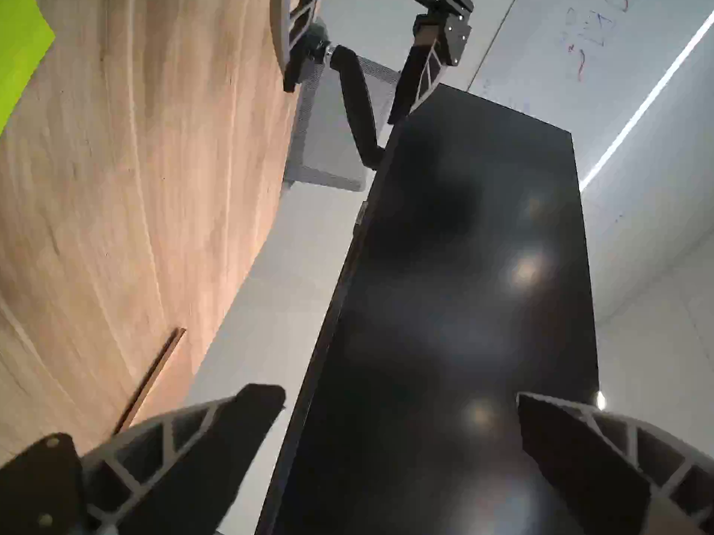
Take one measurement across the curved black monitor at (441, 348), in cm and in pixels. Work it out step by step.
Physical span ≈ 35.0 cm
Edge pixels: (327, 313), (595, 396)
Span in the image = √((595 − 327)² + (396 − 313)²) = 281 px
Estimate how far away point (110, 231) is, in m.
0.30
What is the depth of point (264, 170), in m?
0.70
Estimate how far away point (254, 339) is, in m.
2.76
